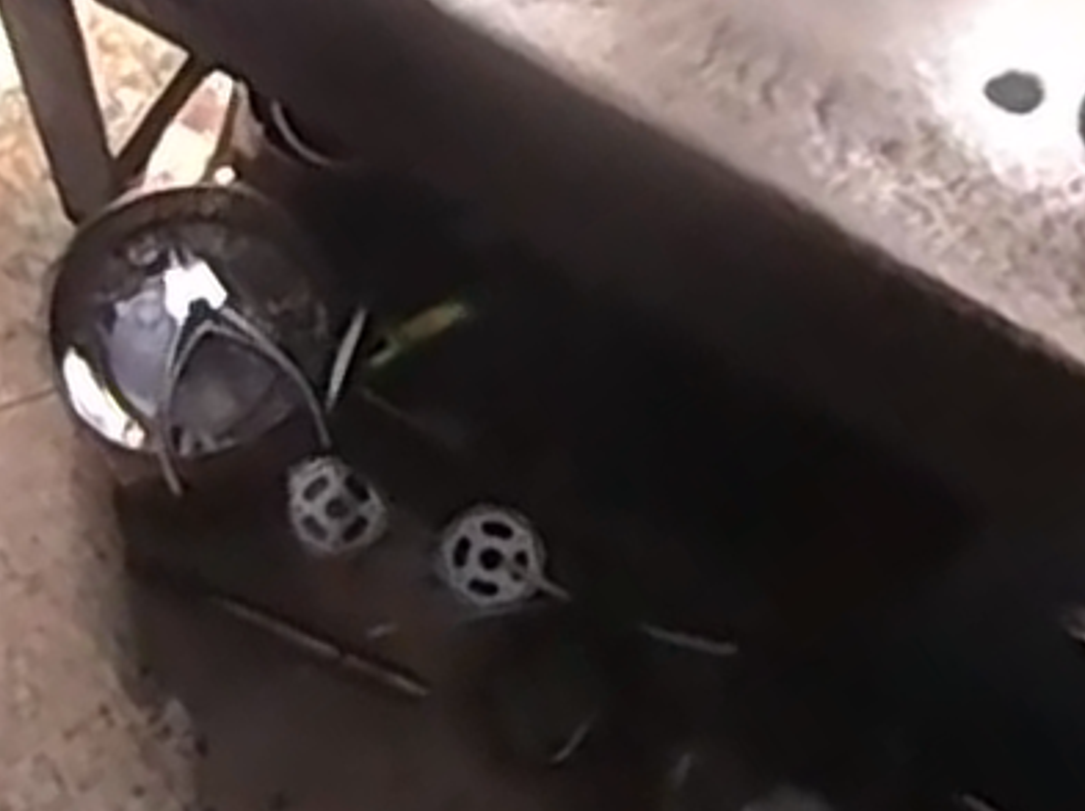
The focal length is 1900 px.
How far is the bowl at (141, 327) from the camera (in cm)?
83.5
